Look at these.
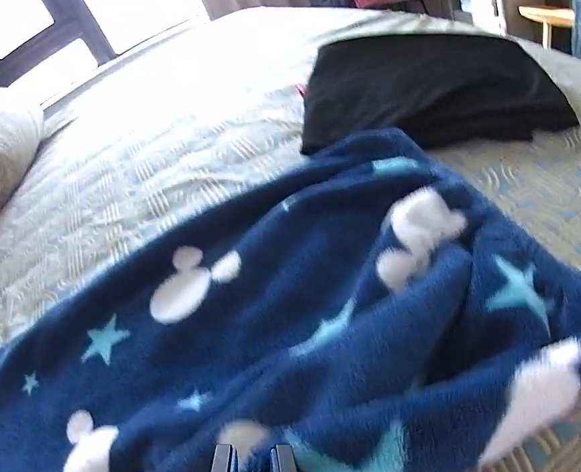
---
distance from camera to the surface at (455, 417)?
13.7 cm
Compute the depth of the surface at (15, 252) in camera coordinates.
59.1 cm
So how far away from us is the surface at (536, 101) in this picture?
37.2 cm
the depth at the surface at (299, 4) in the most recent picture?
226.7 cm
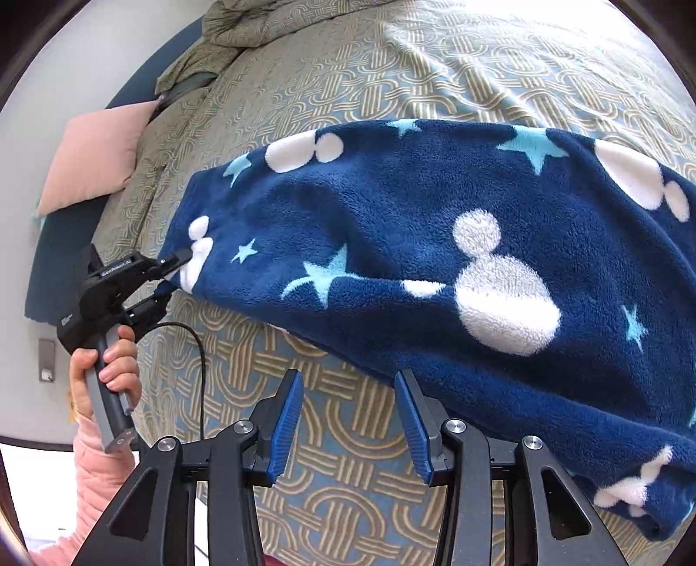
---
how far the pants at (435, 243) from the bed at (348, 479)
16.2 cm
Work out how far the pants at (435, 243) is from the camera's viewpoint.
14.3 cm
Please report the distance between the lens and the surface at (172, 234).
26.4 cm
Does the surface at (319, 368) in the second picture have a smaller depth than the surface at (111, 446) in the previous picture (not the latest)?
yes
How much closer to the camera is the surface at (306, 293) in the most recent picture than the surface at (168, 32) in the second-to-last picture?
201.6 cm
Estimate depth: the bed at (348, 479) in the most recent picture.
15.5 cm
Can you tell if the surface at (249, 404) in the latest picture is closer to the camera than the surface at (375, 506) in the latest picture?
no
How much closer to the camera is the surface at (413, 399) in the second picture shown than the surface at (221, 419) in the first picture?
10.1 cm
